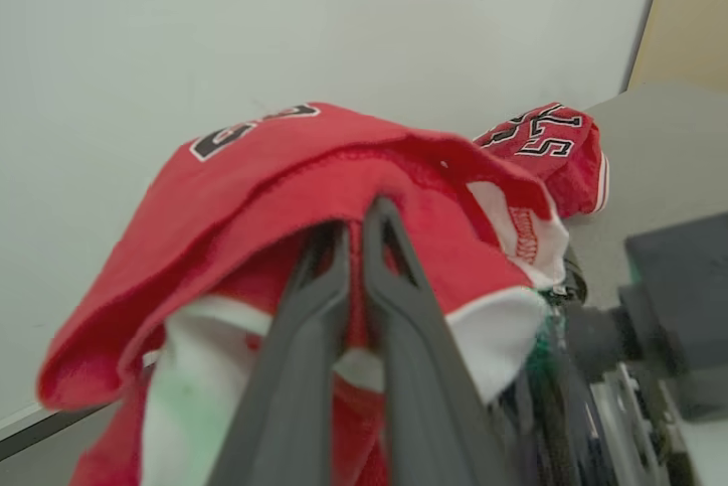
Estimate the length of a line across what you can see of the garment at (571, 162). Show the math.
Real span ≈ 13.9 cm
Opposite edges: (518, 116), (606, 193)
Span in the image = √((606 − 518)² + (193 − 116)²) = 117 px
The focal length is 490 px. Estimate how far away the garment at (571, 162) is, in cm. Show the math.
Distance from the camera = focal length × real span ÷ span in the image = 490 × 13.9 ÷ 117 = 58.2 cm
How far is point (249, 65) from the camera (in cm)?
72.3
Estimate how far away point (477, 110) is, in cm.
115.5
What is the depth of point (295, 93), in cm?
79.2
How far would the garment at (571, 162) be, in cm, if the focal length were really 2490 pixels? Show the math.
Distance from the camera = focal length × real span ÷ span in the image = 2490 × 13.9 ÷ 117 = 295.8 cm
